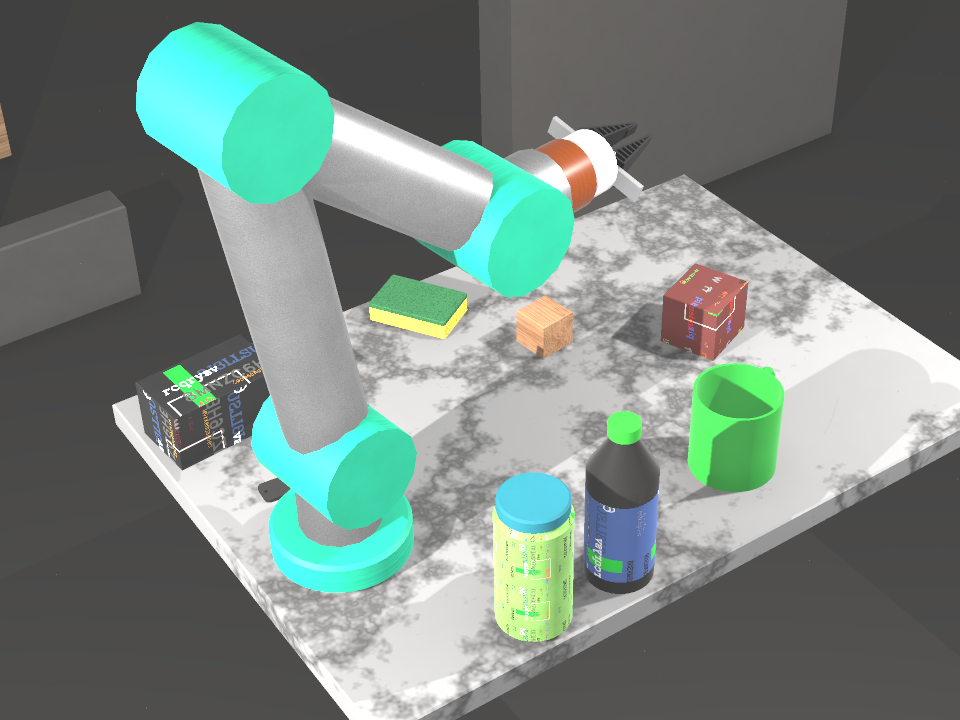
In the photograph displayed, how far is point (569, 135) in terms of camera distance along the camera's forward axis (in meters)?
1.57

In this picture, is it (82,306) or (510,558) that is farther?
(82,306)

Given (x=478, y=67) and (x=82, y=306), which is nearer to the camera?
(x=82, y=306)

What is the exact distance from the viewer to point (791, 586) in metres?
2.78

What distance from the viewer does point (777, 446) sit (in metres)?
1.66

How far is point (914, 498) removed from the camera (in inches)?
115.54

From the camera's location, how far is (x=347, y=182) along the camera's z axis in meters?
1.33

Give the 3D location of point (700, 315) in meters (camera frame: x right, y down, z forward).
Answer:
(0.235, -0.047, 1.803)

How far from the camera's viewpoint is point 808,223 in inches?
142.14

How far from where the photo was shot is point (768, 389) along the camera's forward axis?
5.483 ft

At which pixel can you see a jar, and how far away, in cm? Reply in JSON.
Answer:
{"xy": [533, 556], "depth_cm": 144.2}

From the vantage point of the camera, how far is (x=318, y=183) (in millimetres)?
1320

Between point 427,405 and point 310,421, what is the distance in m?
0.33

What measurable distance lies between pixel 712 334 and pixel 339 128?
631mm

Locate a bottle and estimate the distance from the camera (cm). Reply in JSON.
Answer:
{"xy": [621, 509], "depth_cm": 149.4}

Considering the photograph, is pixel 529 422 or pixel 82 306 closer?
pixel 529 422

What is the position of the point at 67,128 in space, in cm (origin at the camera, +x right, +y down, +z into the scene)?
(-97.3, -54.6, 398.8)

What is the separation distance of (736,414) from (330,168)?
0.59 m

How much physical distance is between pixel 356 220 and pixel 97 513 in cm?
99.2
